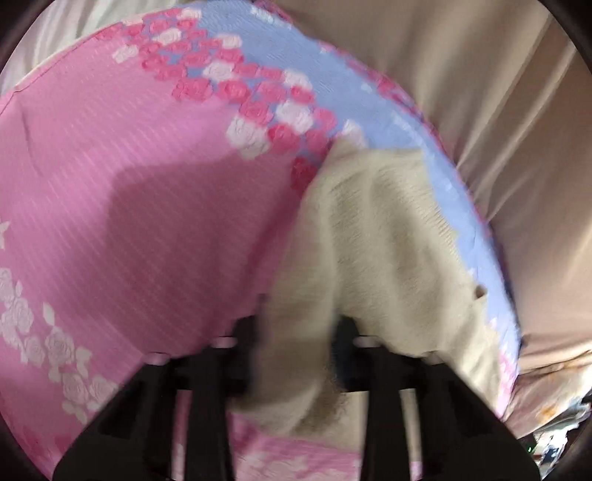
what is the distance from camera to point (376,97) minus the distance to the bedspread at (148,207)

159 millimetres

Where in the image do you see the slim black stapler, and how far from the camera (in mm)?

no slim black stapler in this image

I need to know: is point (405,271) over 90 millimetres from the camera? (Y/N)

Y

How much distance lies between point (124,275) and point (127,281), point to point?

4 millimetres

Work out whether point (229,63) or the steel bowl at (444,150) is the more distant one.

no steel bowl visible

